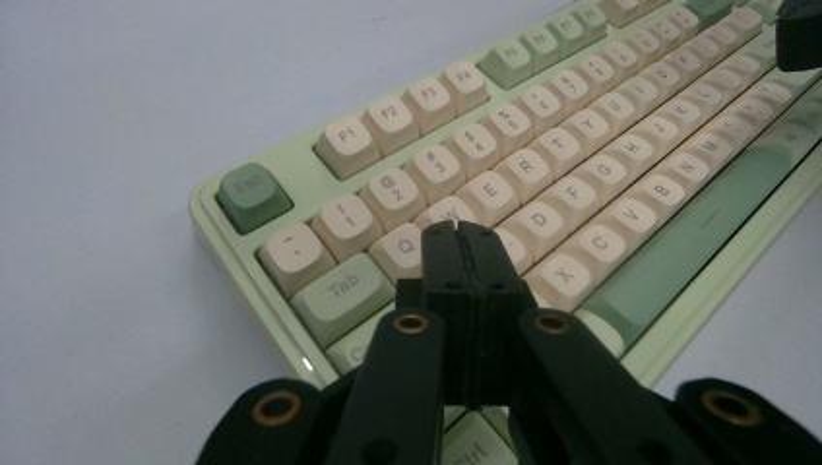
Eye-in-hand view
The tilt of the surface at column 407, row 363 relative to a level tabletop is 34°.
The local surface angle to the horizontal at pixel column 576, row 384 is 39°.
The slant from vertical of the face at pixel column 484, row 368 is 48°.
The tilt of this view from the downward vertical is 34°.
